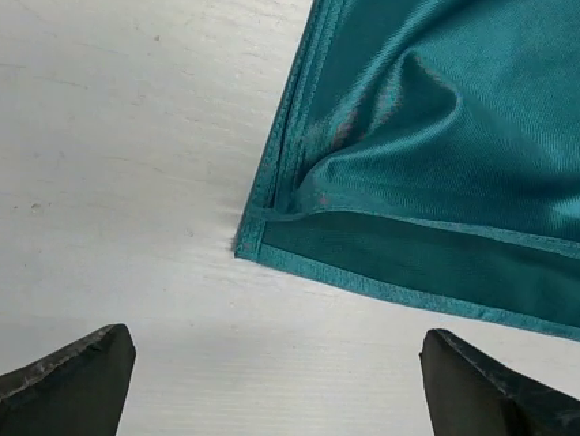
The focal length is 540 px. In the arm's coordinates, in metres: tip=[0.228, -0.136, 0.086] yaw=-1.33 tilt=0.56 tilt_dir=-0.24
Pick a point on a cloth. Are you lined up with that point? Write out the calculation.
Cloth: at (504, 139)
Where the gripper would land: (231, 255)
Gap right in the picture ≈ 0.115 m
Gap up in the picture ≈ 0.042 m
Picture right, in the arm's axes = (cos(yaw), sin(yaw)) = (cos(-1.33), sin(-1.33)) = (0.238, -0.971)
Picture up, in the arm's axes = (-sin(yaw), cos(yaw)) = (0.971, 0.238)
Move = gap right × picture right + gap up × picture up = 0.115 × (0.238, -0.971) + 0.042 × (0.971, 0.238) = (0.068, -0.102) m
Goal = tip + move = (0.228, -0.136) + (0.068, -0.102) = (0.296, -0.238) m
Distance to move = √(0.068² + (-0.102)²) = 0.123 m
Lined up (within 0.02 m)? 0.123 ≥ 0.02, so no
